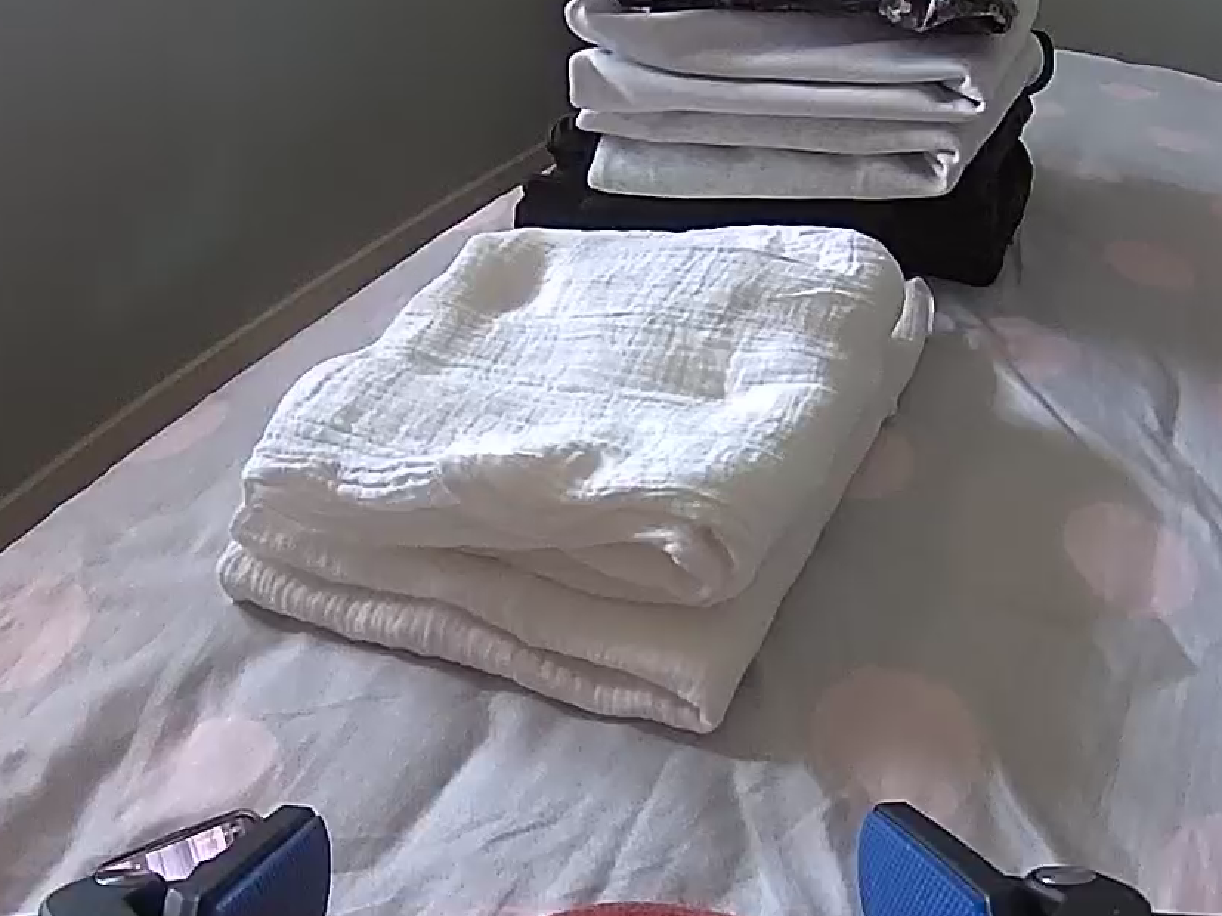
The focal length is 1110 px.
Question: What's the minimum gripper opening that fits around the folded white crinkled garment?
Answer: 23.6 cm

